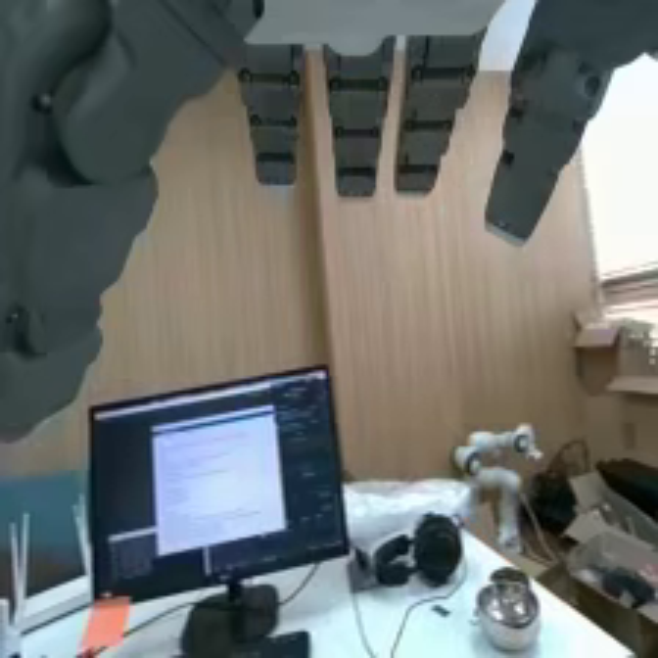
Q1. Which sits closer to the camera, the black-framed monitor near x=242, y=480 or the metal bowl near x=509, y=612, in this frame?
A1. metal bowl

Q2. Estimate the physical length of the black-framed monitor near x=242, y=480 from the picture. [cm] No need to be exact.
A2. 53

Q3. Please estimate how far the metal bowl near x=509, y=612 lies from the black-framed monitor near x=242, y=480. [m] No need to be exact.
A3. 0.56

